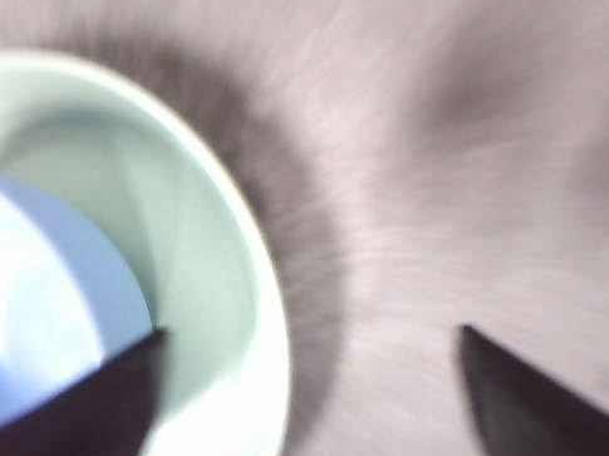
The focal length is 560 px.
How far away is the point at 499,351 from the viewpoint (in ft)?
0.35

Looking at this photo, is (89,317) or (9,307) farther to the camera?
(9,307)

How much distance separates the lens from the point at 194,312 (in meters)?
0.20

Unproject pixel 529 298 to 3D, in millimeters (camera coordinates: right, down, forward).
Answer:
(67, 21, 170)

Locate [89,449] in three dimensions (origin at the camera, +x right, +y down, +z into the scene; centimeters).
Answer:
(-3.3, 3.3, 8.8)

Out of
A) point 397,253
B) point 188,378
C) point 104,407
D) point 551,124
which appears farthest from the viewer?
point 188,378

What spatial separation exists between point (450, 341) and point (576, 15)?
0.10m

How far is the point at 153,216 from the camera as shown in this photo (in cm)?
20.4

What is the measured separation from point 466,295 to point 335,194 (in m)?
0.05

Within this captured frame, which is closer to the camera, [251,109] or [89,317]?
[89,317]

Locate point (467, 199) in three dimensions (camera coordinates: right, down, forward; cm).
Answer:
(4.9, -0.9, 17.0)

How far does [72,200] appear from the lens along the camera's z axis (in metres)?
0.22

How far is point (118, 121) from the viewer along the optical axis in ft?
0.67

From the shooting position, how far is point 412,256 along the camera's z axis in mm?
179

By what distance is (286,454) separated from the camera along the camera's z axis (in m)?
0.21

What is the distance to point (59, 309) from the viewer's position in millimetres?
218

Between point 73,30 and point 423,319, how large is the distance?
162mm

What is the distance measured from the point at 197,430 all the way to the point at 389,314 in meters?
0.08

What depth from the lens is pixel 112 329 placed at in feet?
0.56

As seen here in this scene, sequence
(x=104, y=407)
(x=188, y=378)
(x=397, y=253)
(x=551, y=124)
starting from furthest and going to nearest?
1. (x=188, y=378)
2. (x=397, y=253)
3. (x=551, y=124)
4. (x=104, y=407)

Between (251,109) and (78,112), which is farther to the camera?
(78,112)

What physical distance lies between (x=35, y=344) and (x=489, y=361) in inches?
7.30

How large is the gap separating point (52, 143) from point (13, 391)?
99mm
